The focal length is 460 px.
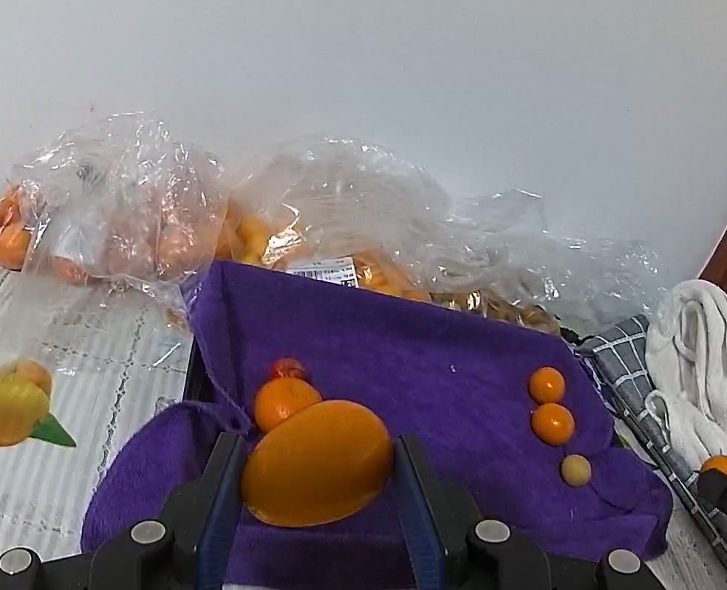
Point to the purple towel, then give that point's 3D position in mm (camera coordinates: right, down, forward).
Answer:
[445,350], at (69, 46, 377)

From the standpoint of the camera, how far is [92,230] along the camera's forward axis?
28.3 centimetres

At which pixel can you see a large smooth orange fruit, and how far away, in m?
(318, 464), 0.104 m

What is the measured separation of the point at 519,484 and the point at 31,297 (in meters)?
0.371

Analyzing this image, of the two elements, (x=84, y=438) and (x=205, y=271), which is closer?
(x=84, y=438)

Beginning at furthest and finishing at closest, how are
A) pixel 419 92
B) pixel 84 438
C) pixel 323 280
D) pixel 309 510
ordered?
pixel 419 92 → pixel 323 280 → pixel 84 438 → pixel 309 510

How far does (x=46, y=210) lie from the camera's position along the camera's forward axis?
26.9 centimetres

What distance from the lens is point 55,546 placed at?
0.149m

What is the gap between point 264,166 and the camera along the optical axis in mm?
378

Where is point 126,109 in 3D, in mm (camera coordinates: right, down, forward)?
(-211, -175, 352)

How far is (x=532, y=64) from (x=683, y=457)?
0.407 m

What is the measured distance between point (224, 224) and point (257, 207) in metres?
0.030

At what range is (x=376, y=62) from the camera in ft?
1.222

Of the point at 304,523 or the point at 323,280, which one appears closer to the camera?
the point at 304,523

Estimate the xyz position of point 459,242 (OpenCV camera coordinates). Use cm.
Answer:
(8.9, -4.9, 41.4)

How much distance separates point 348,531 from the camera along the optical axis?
214 millimetres

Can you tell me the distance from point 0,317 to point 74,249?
74 mm

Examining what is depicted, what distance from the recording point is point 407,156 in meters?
0.428

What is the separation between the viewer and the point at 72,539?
0.157 metres
